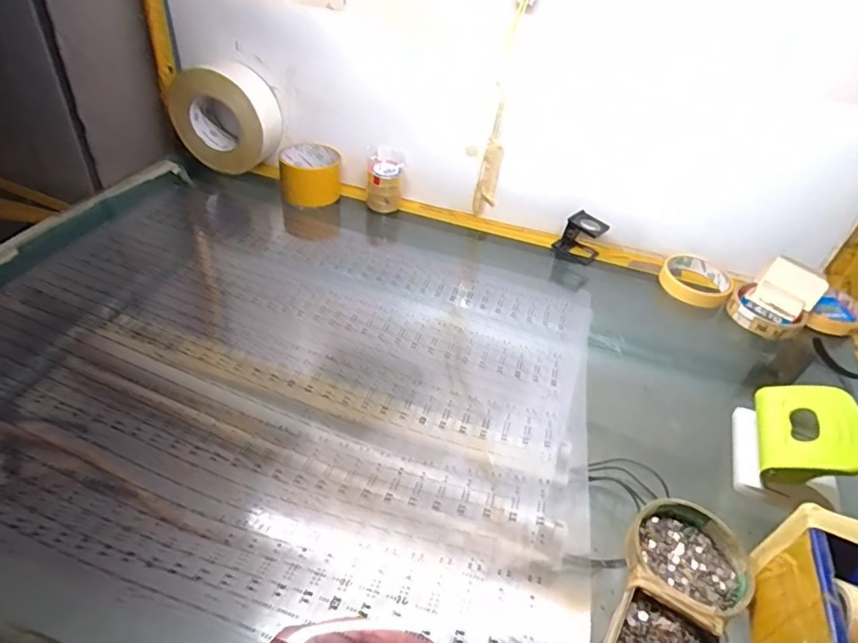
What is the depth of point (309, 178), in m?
0.697
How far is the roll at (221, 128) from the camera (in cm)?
70.6
